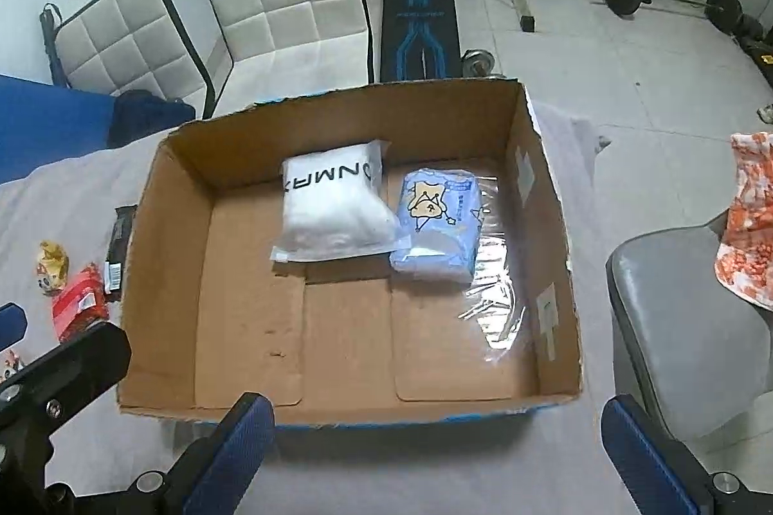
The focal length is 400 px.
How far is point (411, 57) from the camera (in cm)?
124.0
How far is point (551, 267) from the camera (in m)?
0.272
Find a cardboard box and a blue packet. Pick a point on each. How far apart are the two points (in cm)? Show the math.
Cardboard box: at (344, 341), depth ≈ 33.6 cm
Blue packet: at (440, 202), depth ≈ 33.2 cm
Offset in the image plane ≈ 14.6 cm
Depth offset = 33.6 − 33.2 = 0.4 cm
Straight-line distance = √(offset in the image plane² + depth offset²) = √(14.6² + 0.4²) = 14.6 cm
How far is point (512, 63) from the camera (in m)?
1.397
